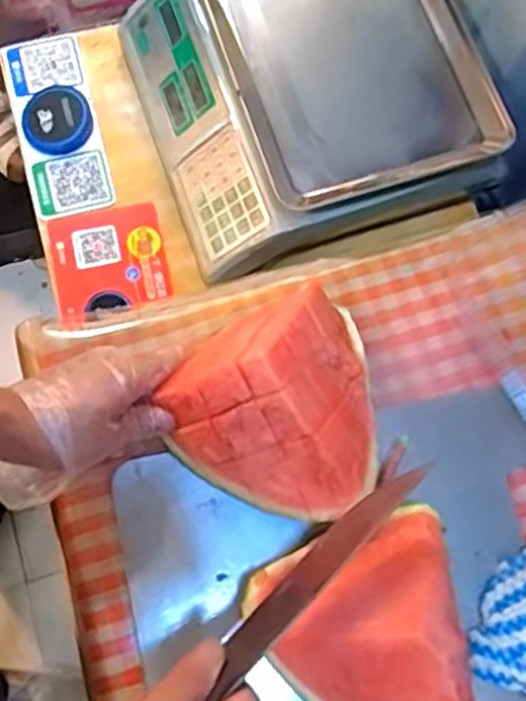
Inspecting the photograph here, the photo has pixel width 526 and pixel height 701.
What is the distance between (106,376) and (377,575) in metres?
0.222

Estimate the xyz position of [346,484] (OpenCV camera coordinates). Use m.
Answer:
(0.055, 0.088, 0.511)

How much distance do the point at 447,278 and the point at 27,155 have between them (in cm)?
48.3

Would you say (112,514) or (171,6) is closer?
(112,514)

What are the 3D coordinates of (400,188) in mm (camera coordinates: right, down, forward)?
(132, -156, 740)

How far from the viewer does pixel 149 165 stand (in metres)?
0.847

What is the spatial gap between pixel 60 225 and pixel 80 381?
37.2 cm

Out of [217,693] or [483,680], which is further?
[483,680]

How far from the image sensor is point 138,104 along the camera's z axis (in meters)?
0.878

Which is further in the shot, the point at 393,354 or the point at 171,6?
the point at 171,6

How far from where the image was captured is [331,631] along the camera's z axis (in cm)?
47.6

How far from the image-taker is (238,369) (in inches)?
19.97

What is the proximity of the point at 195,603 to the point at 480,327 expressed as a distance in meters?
0.320

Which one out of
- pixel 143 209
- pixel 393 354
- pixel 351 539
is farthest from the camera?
pixel 143 209

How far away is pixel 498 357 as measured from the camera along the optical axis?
63.8 centimetres

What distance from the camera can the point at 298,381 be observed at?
51.1 centimetres

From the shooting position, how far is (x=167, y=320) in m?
0.630

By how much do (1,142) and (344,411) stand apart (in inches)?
44.36

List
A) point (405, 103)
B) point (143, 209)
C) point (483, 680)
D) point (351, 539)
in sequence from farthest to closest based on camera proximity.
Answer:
point (143, 209) > point (405, 103) > point (483, 680) > point (351, 539)

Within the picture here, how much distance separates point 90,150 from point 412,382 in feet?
1.508

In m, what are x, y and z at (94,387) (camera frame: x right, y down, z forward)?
(-0.113, 0.025, 0.503)

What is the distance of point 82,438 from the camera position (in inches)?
19.83

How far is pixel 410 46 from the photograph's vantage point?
2.523 ft
